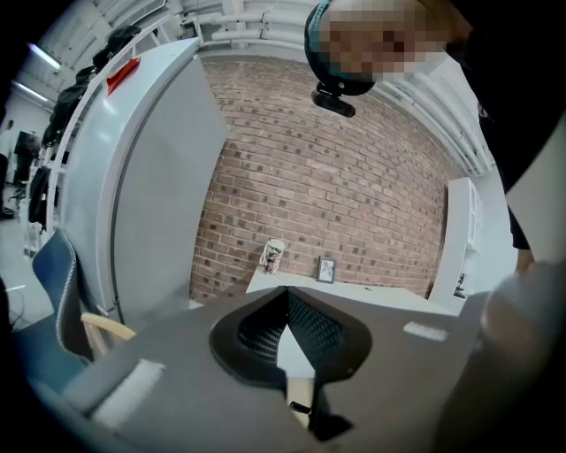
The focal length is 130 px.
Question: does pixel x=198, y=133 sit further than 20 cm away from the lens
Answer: Yes

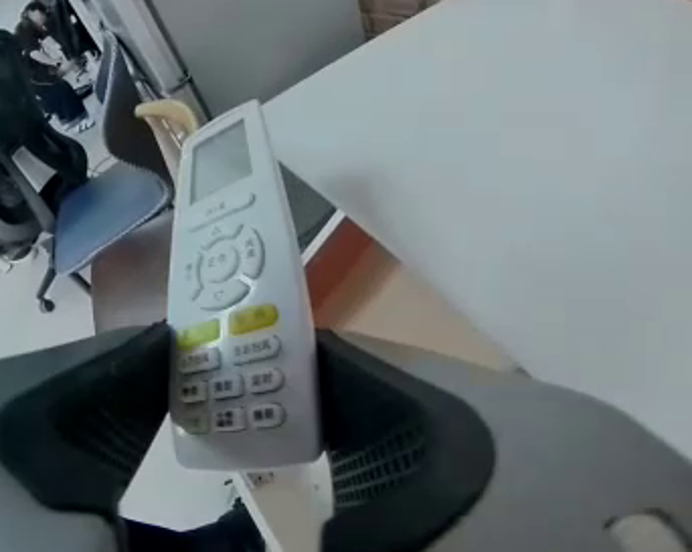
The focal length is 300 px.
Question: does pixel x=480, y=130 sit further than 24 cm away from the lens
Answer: No

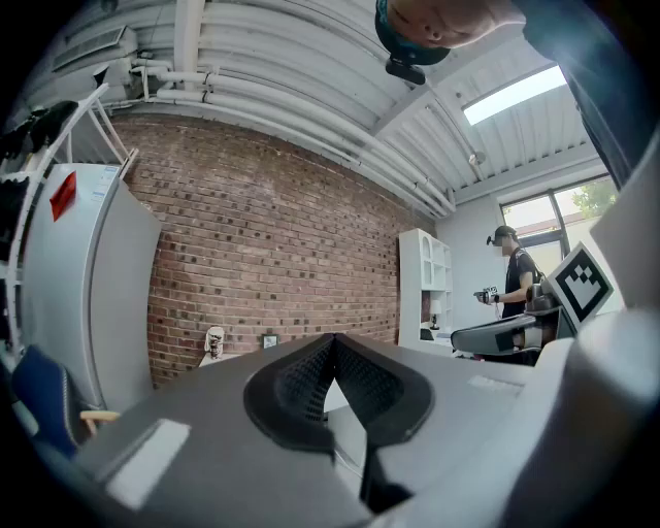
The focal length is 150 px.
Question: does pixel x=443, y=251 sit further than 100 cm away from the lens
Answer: Yes

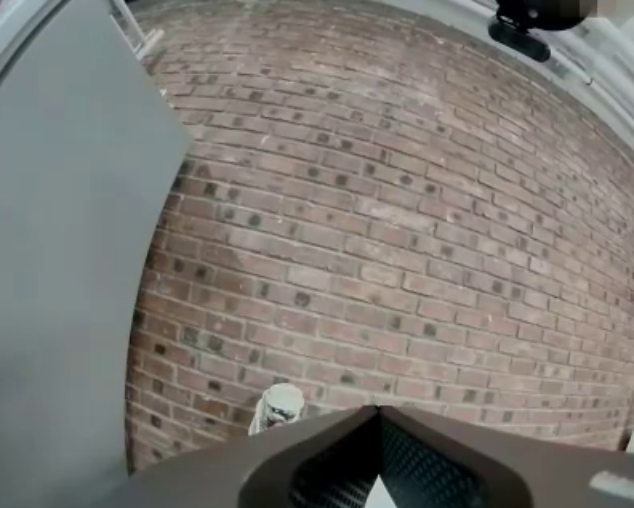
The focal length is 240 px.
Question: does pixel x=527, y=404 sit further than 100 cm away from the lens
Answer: No

